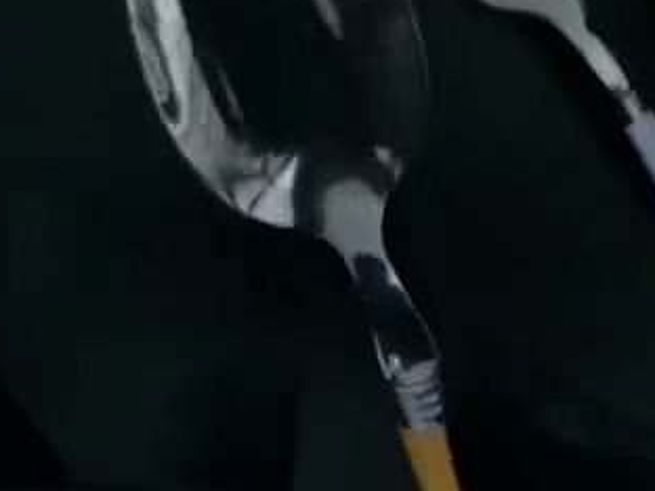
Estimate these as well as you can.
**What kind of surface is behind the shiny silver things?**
They are against a very dark, nearly black surface.

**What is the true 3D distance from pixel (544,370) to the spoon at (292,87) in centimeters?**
7 cm

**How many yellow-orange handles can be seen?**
Just one.

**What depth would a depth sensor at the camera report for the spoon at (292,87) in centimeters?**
12 cm

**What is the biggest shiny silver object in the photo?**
It is a metal spoon.

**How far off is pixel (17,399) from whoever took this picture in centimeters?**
12 cm

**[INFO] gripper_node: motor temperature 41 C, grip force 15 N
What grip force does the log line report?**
The log line reports a grip force of 15 N.

